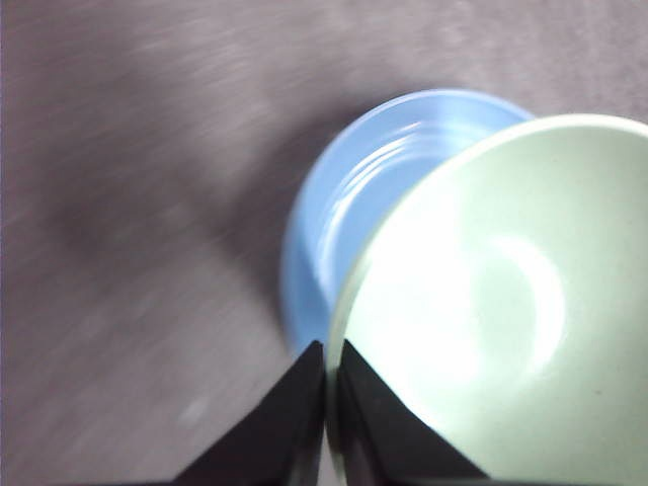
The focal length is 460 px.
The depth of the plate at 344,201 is 23.7 centimetres.
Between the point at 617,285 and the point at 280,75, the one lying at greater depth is the point at 280,75.
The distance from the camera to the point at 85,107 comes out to 21.5 centimetres.
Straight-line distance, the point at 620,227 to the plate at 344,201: 12.2 centimetres.
